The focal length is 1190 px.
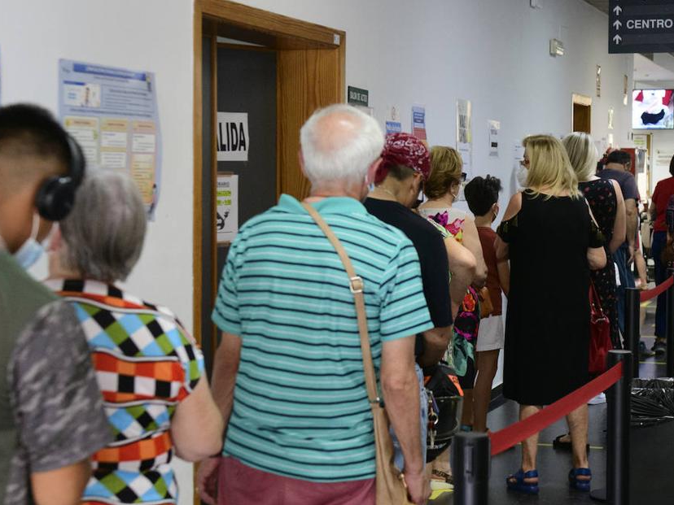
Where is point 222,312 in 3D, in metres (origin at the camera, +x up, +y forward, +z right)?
(-0.14, 2.69, -0.26)

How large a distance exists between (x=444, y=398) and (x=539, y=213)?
5.56 feet

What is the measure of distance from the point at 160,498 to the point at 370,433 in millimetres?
587

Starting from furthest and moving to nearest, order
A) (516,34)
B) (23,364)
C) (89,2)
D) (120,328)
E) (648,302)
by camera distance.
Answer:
(648,302) > (516,34) > (89,2) > (120,328) > (23,364)

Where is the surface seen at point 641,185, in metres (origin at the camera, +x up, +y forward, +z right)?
(1.00, 17.65, 4.52)

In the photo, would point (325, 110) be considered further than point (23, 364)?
Yes

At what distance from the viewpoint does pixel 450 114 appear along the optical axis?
7233 mm

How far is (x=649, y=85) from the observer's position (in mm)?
20119

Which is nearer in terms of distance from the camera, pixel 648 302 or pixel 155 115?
pixel 155 115

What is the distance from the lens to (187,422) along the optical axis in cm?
212

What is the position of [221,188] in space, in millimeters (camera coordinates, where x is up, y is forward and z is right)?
(273, 5094, -489)

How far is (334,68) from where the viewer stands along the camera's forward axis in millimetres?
5390

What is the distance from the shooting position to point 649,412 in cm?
506

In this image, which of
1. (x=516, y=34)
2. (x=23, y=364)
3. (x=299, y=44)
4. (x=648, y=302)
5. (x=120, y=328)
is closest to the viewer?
(x=23, y=364)

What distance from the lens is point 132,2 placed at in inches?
151

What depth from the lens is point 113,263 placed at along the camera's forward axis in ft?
6.85

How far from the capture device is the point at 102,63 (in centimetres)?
369

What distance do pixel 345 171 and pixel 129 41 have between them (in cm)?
149

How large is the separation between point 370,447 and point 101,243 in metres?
0.81

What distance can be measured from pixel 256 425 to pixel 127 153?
153 centimetres

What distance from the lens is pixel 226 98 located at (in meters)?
5.16

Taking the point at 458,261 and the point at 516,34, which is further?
the point at 516,34

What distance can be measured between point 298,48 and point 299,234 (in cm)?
300
